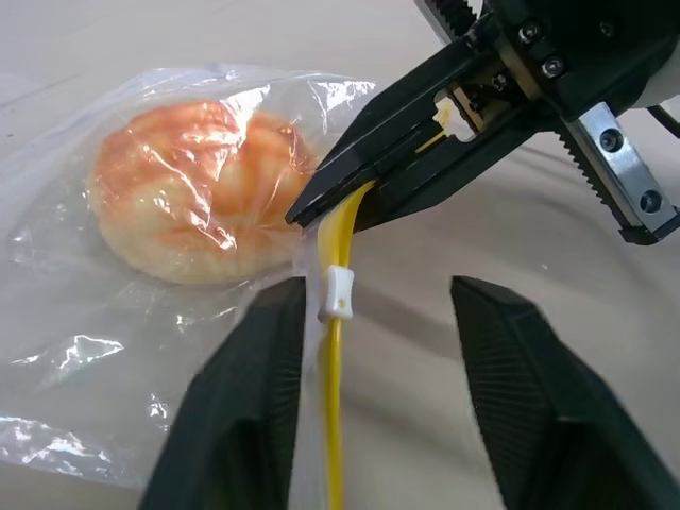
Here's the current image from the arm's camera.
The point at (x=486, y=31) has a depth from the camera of 0.13 meters.
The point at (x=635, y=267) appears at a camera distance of 0.17 meters.
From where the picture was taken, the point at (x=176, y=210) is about 0.14 meters away.
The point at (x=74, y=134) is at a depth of 0.16 meters.
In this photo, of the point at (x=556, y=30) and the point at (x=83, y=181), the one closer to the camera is the point at (x=556, y=30).
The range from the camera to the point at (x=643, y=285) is 0.16 meters.
